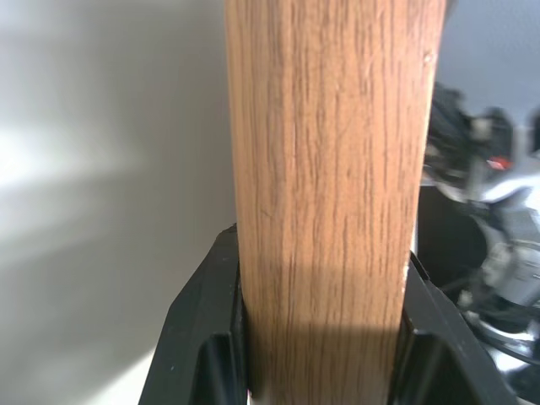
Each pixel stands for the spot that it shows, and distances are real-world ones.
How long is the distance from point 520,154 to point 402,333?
237mm

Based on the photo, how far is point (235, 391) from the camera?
0.197ft

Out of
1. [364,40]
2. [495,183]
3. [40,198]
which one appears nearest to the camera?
[364,40]

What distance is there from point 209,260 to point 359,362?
0.117 feet

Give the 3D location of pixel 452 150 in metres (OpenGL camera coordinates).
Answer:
(0.135, 0.039, -0.243)

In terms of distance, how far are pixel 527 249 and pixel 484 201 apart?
62 mm

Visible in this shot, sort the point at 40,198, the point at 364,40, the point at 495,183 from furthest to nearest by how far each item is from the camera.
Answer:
the point at 495,183
the point at 40,198
the point at 364,40

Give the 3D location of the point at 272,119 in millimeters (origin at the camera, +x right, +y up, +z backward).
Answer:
(0, 13, -51)

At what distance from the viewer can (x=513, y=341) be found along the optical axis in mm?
290

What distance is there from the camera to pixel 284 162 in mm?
52

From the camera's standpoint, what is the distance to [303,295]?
5.6 cm

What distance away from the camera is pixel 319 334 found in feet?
0.191

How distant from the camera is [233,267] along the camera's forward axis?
0.229 feet

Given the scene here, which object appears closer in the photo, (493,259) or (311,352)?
(311,352)

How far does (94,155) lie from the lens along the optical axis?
9.7 centimetres

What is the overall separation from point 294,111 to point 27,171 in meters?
0.074

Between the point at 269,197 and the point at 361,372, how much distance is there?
0.120 feet

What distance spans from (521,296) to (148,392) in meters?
0.331

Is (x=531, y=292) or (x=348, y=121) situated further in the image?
(x=531, y=292)

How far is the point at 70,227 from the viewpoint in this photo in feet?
0.298

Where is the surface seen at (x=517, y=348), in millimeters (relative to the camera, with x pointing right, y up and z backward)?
(219, -128, -289)

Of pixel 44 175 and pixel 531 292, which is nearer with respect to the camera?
pixel 44 175

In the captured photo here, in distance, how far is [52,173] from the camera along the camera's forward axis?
88 millimetres
